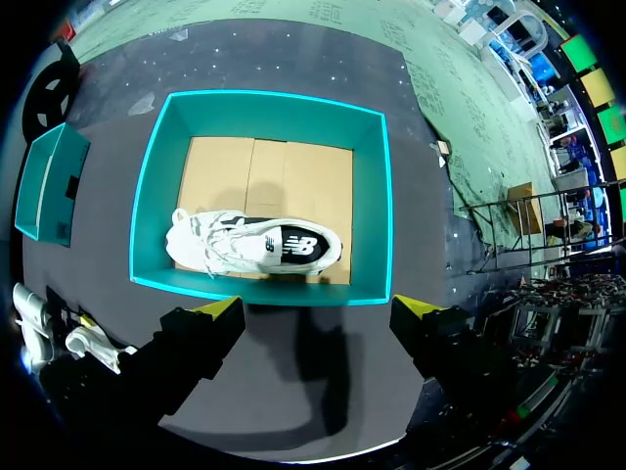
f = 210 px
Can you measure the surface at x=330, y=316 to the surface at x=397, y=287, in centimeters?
16.5 cm

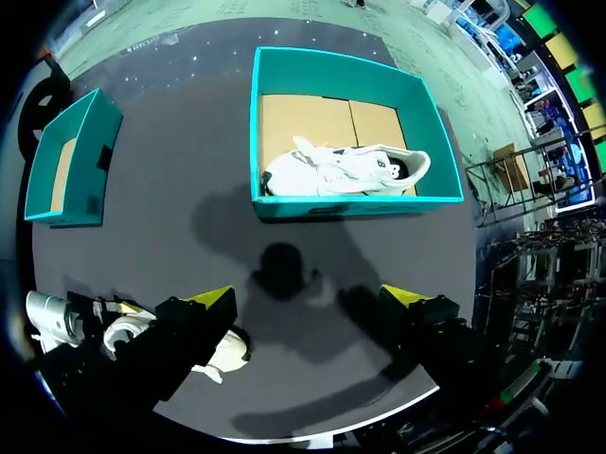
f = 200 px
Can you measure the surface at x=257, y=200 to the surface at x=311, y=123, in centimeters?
26.5 cm

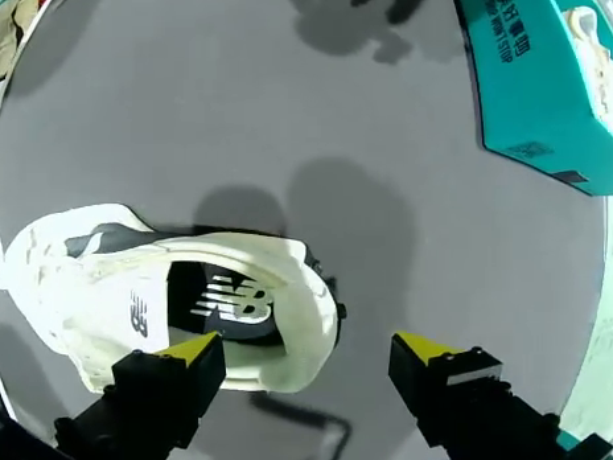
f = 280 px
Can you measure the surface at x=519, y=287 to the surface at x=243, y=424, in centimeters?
32.9 cm

